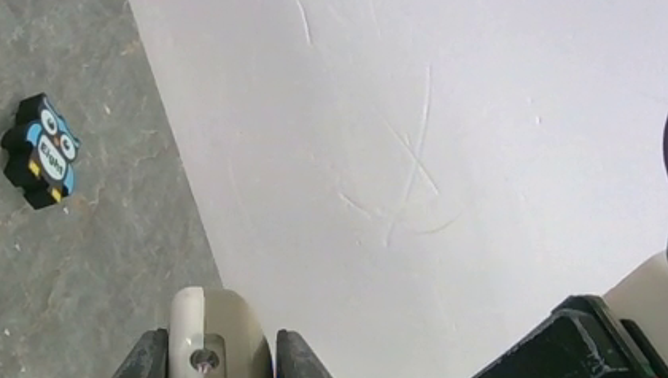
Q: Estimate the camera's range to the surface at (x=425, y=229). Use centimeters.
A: 77.8 centimeters
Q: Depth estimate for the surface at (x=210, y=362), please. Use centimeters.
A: 12.1 centimeters
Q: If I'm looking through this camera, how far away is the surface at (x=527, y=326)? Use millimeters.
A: 789 millimeters
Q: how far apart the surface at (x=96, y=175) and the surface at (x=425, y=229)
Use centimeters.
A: 38.4 centimeters
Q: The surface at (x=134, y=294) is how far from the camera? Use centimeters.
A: 53.4 centimeters
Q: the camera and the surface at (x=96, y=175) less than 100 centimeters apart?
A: yes
